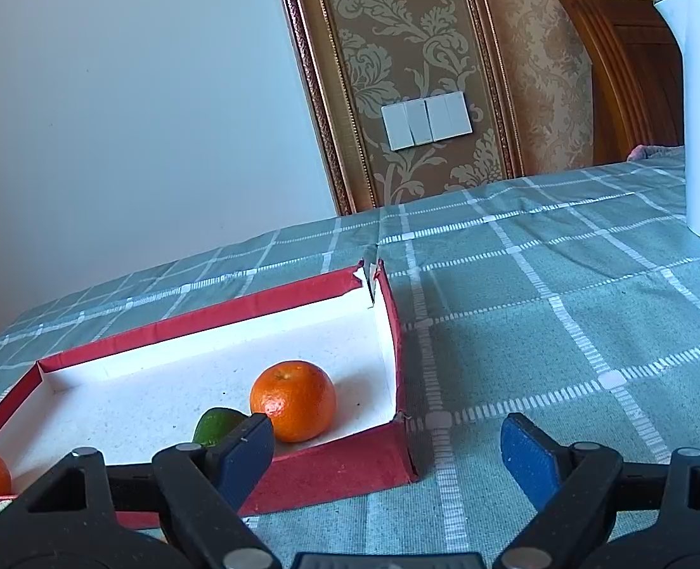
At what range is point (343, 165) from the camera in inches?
34.71

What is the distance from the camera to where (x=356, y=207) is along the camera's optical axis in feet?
2.972

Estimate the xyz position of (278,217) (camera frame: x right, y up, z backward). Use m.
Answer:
(-0.144, 0.135, -0.941)

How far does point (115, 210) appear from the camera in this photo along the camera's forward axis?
892 mm

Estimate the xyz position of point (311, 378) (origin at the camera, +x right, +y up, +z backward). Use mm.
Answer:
(-19, -47, -234)

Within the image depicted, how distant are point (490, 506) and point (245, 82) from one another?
2.870 ft

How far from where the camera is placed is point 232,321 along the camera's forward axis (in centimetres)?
36.2

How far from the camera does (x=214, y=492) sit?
74 millimetres

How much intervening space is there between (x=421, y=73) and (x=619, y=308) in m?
0.738

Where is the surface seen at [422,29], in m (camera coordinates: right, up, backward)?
(0.135, 0.509, -0.841)

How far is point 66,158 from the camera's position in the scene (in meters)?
0.844

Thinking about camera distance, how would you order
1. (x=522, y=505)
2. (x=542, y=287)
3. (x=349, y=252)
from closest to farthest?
(x=522, y=505) → (x=542, y=287) → (x=349, y=252)

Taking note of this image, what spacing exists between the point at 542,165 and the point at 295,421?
99.3cm

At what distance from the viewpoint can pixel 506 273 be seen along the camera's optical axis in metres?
0.368

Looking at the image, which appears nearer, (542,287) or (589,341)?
(589,341)

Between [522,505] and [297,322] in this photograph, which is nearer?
[522,505]

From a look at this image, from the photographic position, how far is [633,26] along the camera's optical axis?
2.902 feet

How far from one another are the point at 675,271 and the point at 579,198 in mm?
238

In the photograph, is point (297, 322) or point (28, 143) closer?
point (297, 322)

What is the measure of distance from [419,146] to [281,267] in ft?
1.633

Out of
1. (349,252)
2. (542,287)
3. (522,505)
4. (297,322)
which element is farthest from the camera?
(349,252)

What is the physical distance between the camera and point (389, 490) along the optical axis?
190 millimetres

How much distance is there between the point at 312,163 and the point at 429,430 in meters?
0.767
